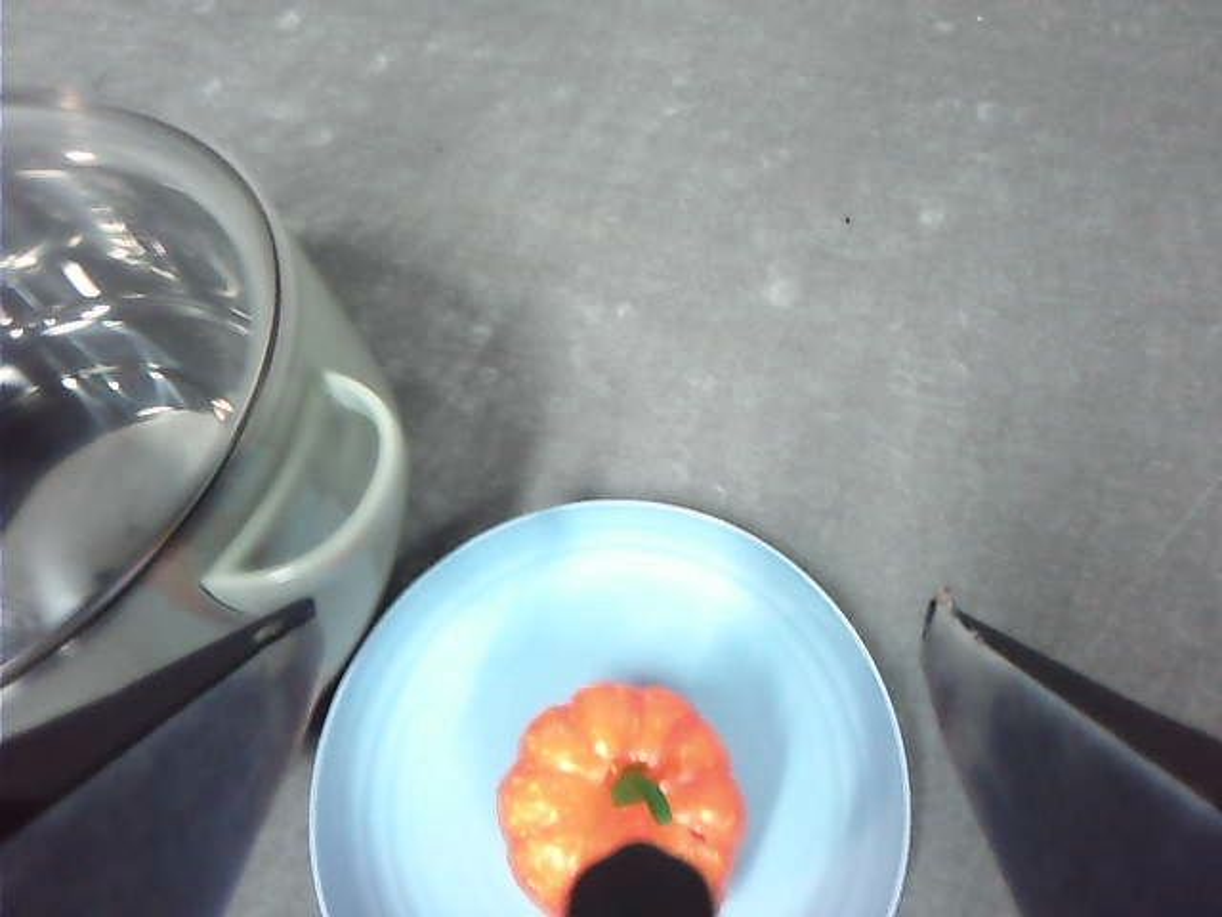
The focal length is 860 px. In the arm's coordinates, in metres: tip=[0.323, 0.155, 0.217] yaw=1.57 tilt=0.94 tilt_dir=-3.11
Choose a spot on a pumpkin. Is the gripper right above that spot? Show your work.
Pumpkin: at (619, 795)
Spot straight below the gripper: (643, 805)
Gap right in the image ~ -0.007 m
Gap up in the image ~ 0.003 m
Image right, in the arm's axes = (cos(yaw), sin(yaw)) = (cos(1.57), sin(1.57)) = (0.001, 1.000)
Image up, in the arm's axes = (-sin(yaw), cos(yaw)) = (-1.000, 0.001)
Move = gap right * image right + gap up * image up = -0.007 * (0.001, 1.000) + 0.003 * (-1.000, 0.001) = (-0.003, -0.007) m
Goal = tip + move = (0.323, 0.155) + (-0.003, -0.007) = (0.320, 0.148) m
Length of the move = sqrt((-0.003)**2 + (-0.007)**2) = 0.008 m
Lined up (within 0.02 m)? 0.008 < 0.02, so yes
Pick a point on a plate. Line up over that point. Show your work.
Plate: at (783, 631)
Spot straight below the gripper: (643, 805)
Gap right in the image ~ 0.053 m
Gap up in the image ~ 0.072 m
Image right, in the arm's axes = (cos(yaw), sin(yaw)) = (cos(1.57), sin(1.57)) = (0.001, 1.000)
Image up, in the arm's axes = (-sin(yaw), cos(yaw)) = (-1.000, 0.001)
Move = gap right * image right + gap up * image up = 0.053 * (0.001, 1.000) + 0.072 * (-1.000, 0.001) = (-0.072, 0.053) m
Goal = tip + move = (0.323, 0.155) + (-0.072, 0.053) = (0.251, 0.208) m
Length of the move = sqrt((-0.072)**2 + 0.053**2) = 0.089 m
Lined up before the move (within 0.02 m)? 0.089 >= 0.02, so no
